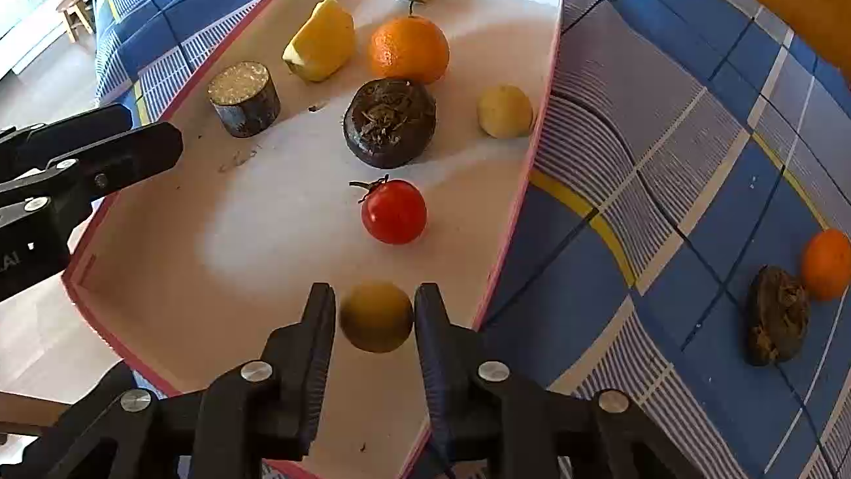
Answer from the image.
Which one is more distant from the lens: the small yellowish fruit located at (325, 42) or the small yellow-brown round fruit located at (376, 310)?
The small yellowish fruit is further away.
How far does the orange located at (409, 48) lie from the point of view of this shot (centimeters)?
The camera is 18.5 cm from the orange located at (409, 48).
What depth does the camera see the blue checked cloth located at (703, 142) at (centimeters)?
Somewhere near 17.2 cm.
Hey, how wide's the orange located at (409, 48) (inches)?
Somewhere near 1.6 in.
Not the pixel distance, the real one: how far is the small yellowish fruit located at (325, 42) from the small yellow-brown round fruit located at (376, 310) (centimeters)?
~15.6 cm
